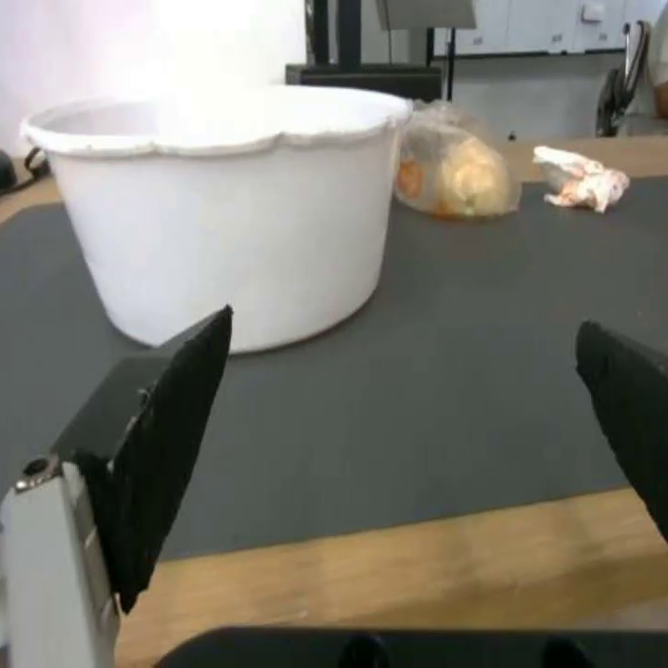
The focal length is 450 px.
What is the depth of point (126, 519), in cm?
8.1
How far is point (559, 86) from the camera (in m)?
3.095
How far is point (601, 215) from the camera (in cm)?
45.9
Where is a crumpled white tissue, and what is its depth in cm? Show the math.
Pixel: (581, 179)
Edges: (546, 174), (624, 192)
Span in pixels = √((624 - 546)² + (192 - 174)²) = 80 px
True span ≈ 8.0 cm
Distance from the camera = focal length × true span / span in pixels = 450 × 8.0 / 80 = 45.0 cm
